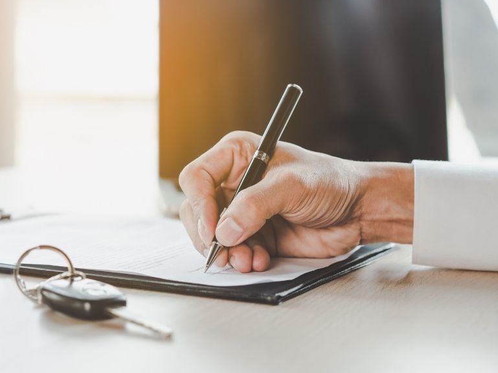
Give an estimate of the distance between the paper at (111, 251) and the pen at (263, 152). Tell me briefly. Around 12.7 centimetres, point to point.
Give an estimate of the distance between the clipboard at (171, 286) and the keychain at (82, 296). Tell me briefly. Around 7.1 centimetres, point to point.
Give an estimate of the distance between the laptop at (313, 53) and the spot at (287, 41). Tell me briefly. Around 2.8 centimetres, point to point.
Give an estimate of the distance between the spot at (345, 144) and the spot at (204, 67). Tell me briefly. Around 15.6 centimetres, point to point.
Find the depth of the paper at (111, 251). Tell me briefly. About 71.4 centimetres from the camera.
